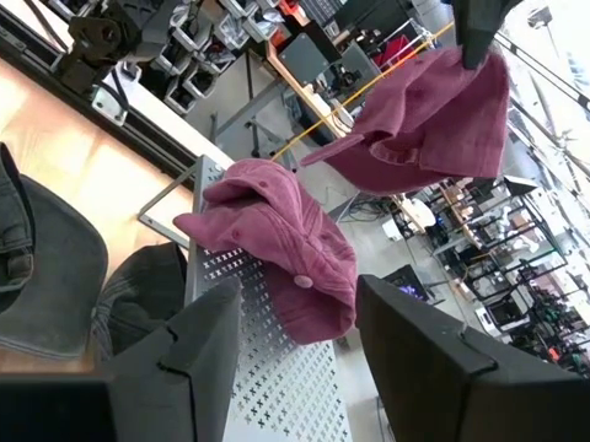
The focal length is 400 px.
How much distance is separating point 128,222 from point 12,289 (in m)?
0.194

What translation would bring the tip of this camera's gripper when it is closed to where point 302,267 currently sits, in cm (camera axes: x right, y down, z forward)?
(0.6, 2.2, 24.1)

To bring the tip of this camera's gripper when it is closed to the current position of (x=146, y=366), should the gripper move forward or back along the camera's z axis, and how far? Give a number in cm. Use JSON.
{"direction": "back", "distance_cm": 5.3}

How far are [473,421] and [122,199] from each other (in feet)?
1.733

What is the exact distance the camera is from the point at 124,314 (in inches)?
15.85

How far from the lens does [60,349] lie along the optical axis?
12.77 inches

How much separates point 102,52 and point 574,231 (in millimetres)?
5100

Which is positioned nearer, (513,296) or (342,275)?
(342,275)

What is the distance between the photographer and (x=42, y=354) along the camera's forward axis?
0.307m

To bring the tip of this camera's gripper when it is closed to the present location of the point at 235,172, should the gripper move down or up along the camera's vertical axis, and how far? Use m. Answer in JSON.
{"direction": "up", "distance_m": 0.069}

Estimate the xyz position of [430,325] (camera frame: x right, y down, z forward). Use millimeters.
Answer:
(25, 19, 75)

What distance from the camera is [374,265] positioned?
3954 mm

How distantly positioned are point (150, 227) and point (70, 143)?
0.497 ft

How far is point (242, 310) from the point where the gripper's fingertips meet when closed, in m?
0.281

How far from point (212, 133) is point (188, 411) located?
2.869 metres

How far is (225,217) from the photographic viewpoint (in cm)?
36.8

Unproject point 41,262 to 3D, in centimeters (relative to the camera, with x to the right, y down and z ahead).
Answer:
(-24.6, 4.0, 35.9)

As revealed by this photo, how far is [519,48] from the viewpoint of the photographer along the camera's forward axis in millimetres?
4718

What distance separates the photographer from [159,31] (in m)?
0.485

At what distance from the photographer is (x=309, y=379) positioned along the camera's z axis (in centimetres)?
40.5

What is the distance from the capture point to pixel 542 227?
14.970ft

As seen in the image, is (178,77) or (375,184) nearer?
(375,184)

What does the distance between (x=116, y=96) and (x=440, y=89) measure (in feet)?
1.472

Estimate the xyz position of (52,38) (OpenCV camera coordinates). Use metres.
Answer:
(-0.365, -0.274, 0.557)

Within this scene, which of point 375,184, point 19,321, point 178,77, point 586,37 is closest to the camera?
point 19,321

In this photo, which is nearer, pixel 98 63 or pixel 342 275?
pixel 342 275

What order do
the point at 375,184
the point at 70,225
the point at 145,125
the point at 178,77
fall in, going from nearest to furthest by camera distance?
the point at 70,225 → the point at 375,184 → the point at 145,125 → the point at 178,77
